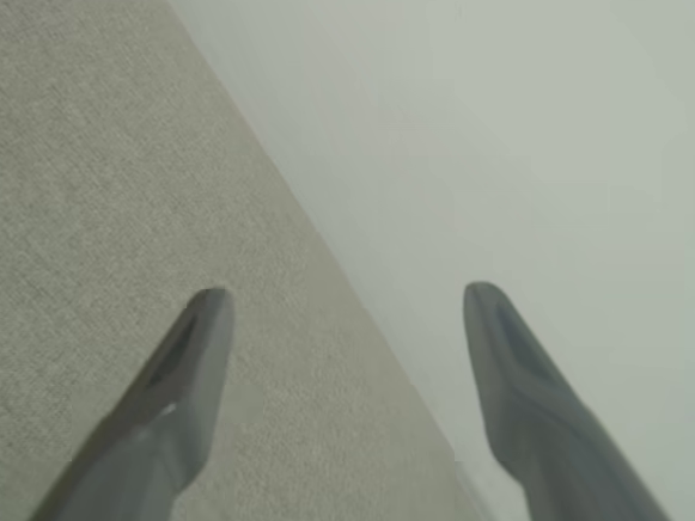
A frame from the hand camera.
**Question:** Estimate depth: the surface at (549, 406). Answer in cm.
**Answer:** 7.5

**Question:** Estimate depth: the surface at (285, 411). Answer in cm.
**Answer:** 31.8

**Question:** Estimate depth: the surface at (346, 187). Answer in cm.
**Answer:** 66.2

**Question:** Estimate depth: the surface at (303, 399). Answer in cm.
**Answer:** 33.9

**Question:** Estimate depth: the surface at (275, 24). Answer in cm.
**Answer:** 58.2

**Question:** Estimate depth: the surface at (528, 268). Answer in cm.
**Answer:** 69.1

